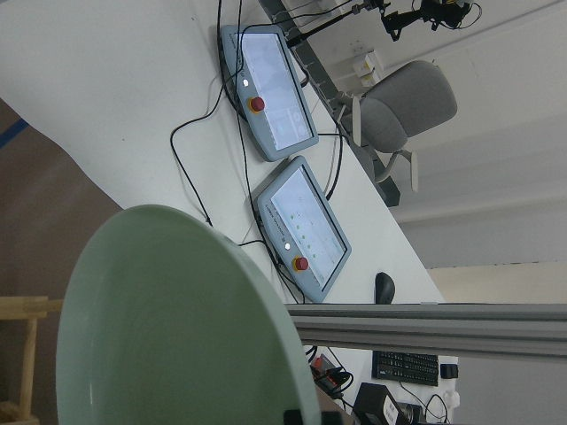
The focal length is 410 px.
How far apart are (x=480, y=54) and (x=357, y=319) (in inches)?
77.88

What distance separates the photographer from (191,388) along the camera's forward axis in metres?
0.208

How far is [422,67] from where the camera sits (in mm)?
1495

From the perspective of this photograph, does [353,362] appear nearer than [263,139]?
No

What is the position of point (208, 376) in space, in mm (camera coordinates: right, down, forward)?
(-38, 81, 207)

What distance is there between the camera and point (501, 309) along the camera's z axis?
1.285ft

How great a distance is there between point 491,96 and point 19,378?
2.322 meters

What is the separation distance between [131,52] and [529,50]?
192.5cm

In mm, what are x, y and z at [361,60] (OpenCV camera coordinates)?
(404, -811, 2163)

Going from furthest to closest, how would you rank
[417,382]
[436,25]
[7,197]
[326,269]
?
[417,382] > [326,269] > [436,25] > [7,197]

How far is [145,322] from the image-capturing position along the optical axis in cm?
21.7

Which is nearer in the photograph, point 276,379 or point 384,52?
point 276,379

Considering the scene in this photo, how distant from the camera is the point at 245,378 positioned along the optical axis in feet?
0.649

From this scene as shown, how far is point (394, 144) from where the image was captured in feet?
6.039

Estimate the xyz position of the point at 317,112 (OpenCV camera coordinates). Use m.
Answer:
(0.088, -0.266, 1.075)

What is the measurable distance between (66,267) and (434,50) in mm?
2071

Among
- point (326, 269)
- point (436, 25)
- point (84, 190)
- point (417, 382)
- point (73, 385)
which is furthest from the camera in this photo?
point (417, 382)

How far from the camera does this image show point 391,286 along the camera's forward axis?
119.3cm

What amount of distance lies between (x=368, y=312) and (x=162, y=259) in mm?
311

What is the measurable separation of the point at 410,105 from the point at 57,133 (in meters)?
1.431

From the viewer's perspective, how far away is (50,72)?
1.856ft

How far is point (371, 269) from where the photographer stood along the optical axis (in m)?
1.182
